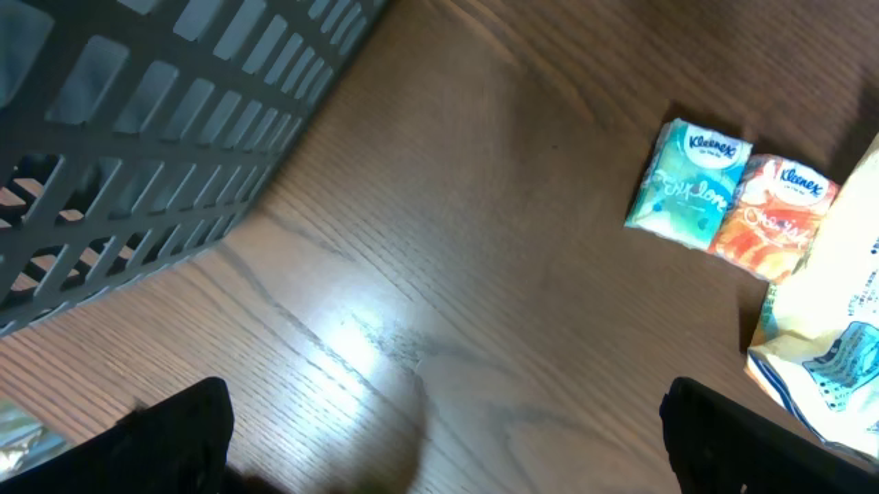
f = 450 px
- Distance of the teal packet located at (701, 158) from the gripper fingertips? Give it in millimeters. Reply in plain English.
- Straight-line range from the fingertips to the teal packet located at (701, 158): 265 mm.
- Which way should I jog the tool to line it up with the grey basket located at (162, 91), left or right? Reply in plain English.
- The grey basket located at (162, 91) is positioned to the gripper's left.
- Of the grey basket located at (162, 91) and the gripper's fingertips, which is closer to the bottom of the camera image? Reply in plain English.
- The gripper's fingertips are nearer the bottom of the camera image than the grey basket located at (162, 91).
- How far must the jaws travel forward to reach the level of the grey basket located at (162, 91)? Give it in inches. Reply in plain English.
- Counting only the direction the gripper points, the grey basket located at (162, 91) is ahead of the jaw tips by 3.5 in.
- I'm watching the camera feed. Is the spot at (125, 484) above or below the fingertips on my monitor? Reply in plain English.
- In the image, the spot at (125, 484) is below the fingertips.
